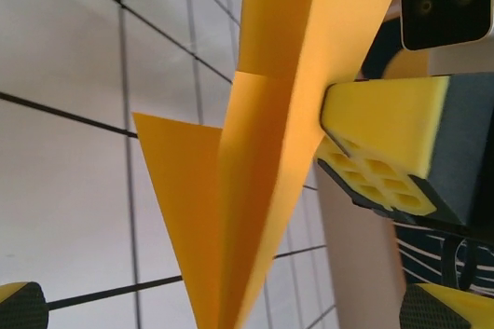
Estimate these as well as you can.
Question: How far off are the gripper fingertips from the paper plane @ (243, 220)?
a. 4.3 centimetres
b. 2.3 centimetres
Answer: b.

